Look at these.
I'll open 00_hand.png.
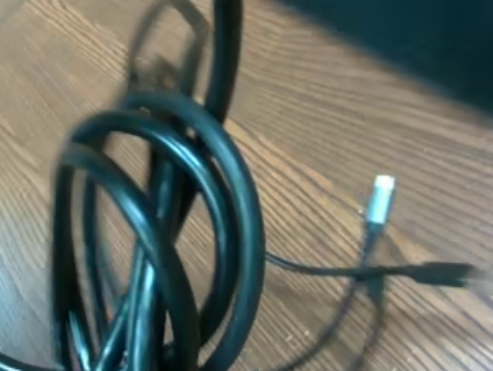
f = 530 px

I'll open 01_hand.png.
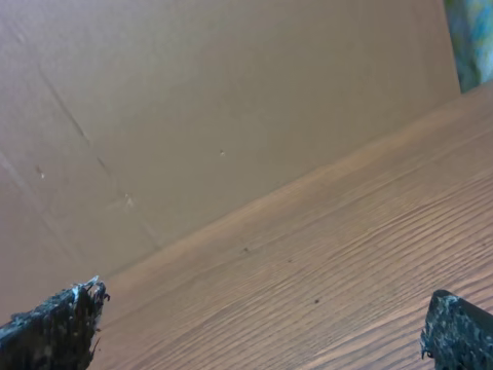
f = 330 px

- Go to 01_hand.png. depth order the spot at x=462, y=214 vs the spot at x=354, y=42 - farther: The spot at x=354, y=42
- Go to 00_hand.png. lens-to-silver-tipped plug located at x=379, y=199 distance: 14.4 inches
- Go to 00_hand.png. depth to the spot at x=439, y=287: 12.6 inches
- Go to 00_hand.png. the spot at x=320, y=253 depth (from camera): 14.1 inches
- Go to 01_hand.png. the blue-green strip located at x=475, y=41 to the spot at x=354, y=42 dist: 9.6 inches
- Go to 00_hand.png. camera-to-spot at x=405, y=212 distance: 13.9 inches
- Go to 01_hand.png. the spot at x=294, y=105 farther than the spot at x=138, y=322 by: 5.2 inches
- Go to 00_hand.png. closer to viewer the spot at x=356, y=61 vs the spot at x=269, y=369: The spot at x=269, y=369
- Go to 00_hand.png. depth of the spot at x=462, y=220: 13.3 inches
